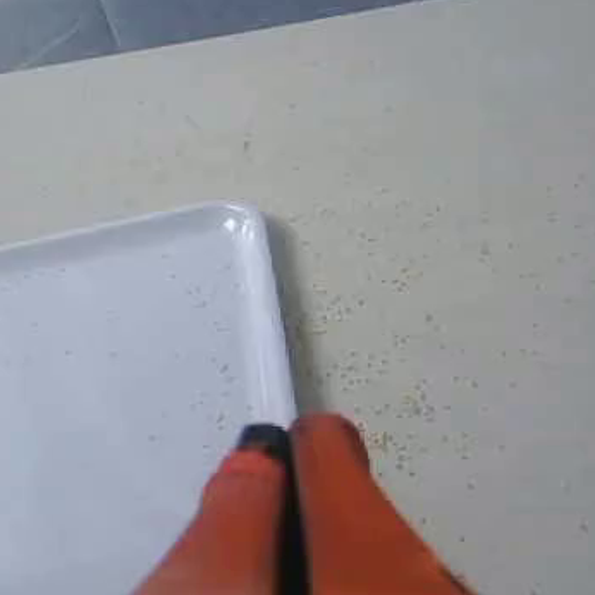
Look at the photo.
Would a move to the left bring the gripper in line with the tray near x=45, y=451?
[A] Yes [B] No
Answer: A
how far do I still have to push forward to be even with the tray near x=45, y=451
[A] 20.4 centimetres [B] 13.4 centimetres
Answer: A
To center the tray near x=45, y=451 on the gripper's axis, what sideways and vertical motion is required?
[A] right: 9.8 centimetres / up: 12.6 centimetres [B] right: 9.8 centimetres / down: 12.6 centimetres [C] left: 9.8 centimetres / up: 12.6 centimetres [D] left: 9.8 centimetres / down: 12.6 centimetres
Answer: D
